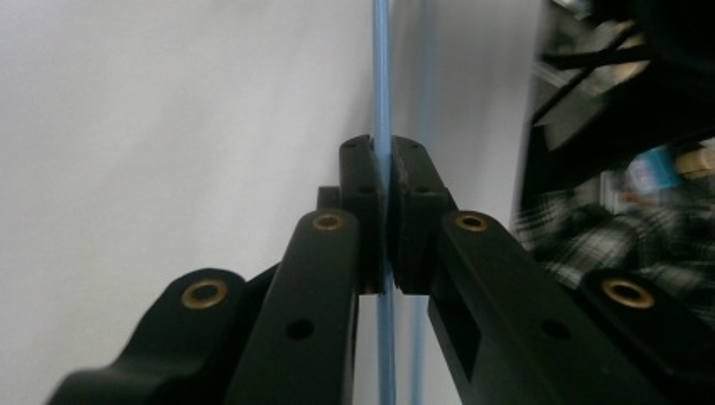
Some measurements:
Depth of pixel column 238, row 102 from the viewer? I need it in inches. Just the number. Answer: 8.4
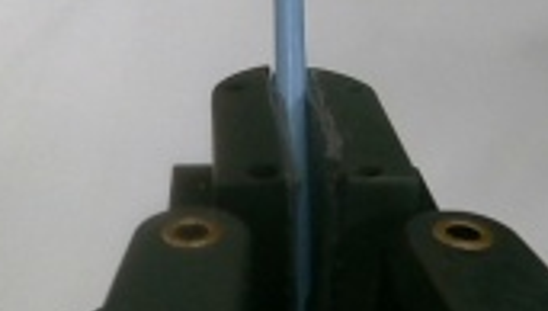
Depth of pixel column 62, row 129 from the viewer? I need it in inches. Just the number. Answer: 14.8
